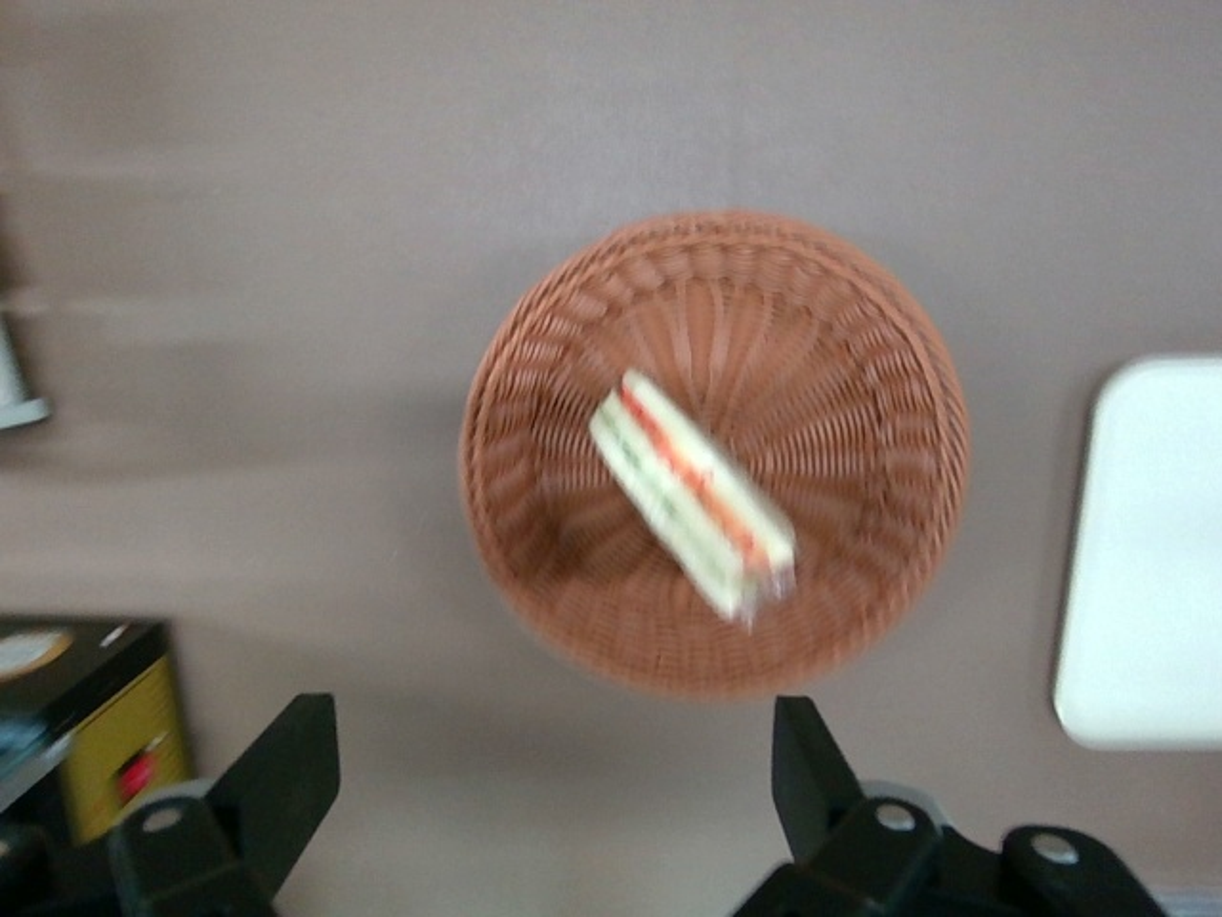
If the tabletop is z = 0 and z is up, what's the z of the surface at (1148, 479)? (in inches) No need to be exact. 0
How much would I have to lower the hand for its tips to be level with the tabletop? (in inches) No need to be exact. 13
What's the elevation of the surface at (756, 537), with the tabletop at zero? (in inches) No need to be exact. 5
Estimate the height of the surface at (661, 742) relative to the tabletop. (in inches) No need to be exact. 0
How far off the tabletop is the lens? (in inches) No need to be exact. 19
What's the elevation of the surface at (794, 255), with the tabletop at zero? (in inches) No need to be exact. 2
